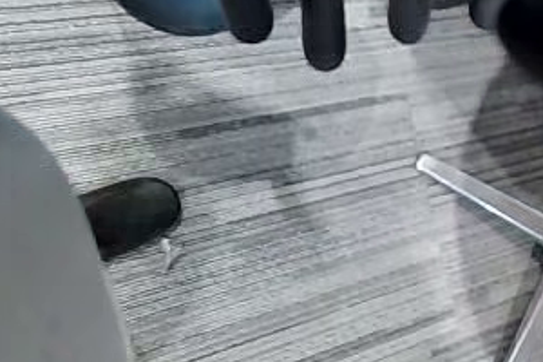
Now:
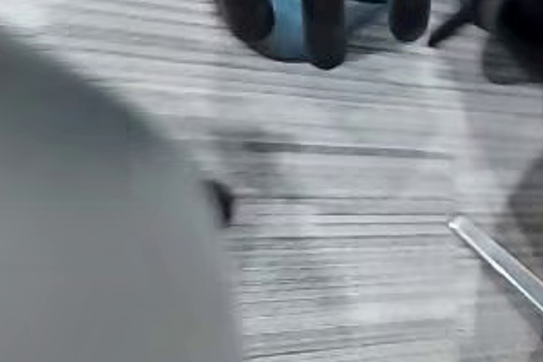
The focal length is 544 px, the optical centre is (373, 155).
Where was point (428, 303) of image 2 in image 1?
[409, 249]
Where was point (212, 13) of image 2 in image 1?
[112, 0]
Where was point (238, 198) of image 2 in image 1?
[184, 190]
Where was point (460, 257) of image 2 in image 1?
[433, 196]
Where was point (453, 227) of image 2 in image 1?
[420, 168]
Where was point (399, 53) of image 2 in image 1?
out of view
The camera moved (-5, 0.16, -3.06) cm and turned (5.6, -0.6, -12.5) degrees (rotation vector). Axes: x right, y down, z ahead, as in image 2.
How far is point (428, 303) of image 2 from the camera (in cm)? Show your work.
Match in image 1: (409, 249)
Lens distortion: small
Corrected for the turn = (409, 249) rotated by (-5.6, 0.6, 12.5) degrees = (388, 311)
Parallax in x = 388 - 428 = -40 px
Pixels from centre = 388 - 373 = 15 px
Depth = (focal length * move right - pixels from centre * move ahead) / parallax = (544 * (-5) - 15 * (-3.06)) / (-40) = (-2720 - (-45.9)) / (-40) = -2674.1 / (-40) = 66.9 cm
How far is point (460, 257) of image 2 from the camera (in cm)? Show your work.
Match in image 1: (433, 196)
Lens distortion: small
Corrected for the turn = (433, 196) rotated by (-5.6, 0.6, 12.5) degrees = (423, 263)
Parallax in x = 423 - 460 = -37 px
Pixels from centre = 423 - 373 = 50 px
Depth = (focal length * move right - pixels from centre * move ahead) / parallax = (544 * (-5) - 50 * (-3.06)) / (-37) = (-2720 - (-153)) / (-37) = -2567 / (-37) = 69.4 cm
